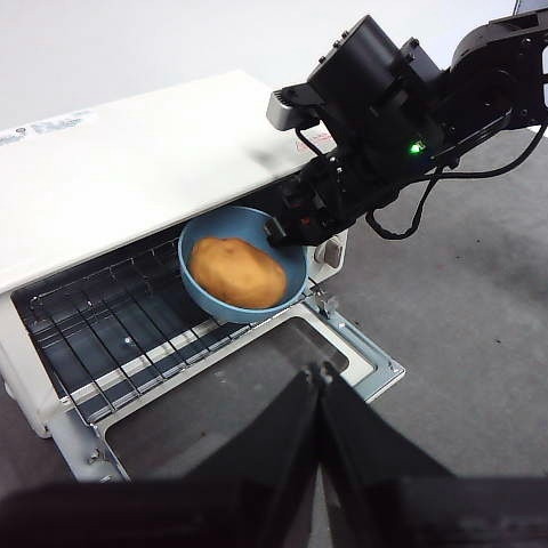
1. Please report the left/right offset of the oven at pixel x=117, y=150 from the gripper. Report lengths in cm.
18.3 cm left
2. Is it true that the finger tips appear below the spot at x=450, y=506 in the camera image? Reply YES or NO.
NO
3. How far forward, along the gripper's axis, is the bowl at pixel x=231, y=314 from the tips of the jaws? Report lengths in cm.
31.2 cm
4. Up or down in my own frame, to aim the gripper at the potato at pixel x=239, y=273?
down
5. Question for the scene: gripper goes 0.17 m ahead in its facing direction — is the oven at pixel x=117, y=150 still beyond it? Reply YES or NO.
YES
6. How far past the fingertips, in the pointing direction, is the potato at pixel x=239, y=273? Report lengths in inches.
13.2 in
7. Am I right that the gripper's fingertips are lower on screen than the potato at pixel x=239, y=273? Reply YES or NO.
YES
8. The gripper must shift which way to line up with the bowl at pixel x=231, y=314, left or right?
left
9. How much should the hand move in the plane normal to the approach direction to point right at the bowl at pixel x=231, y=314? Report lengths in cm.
7.8 cm left, then 12.3 cm down
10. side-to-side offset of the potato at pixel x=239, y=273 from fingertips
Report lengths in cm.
7.2 cm left
